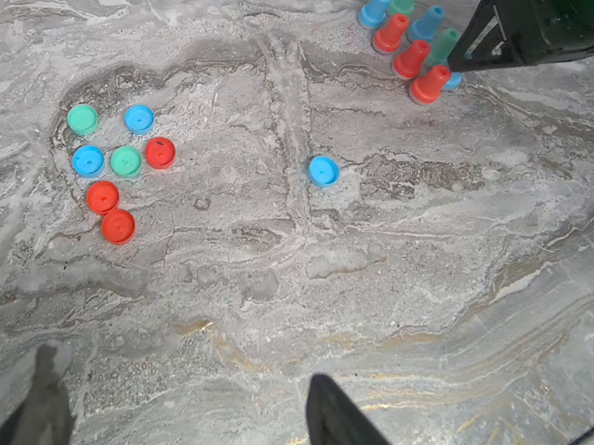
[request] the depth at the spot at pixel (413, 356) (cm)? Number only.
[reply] 34.2
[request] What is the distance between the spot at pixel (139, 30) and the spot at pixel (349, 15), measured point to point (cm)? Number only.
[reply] 22.9
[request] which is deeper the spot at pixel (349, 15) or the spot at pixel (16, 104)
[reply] spot at pixel (349, 15)
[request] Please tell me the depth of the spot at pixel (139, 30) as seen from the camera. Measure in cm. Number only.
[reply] 35.9
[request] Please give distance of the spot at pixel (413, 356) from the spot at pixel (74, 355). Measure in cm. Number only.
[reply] 24.7
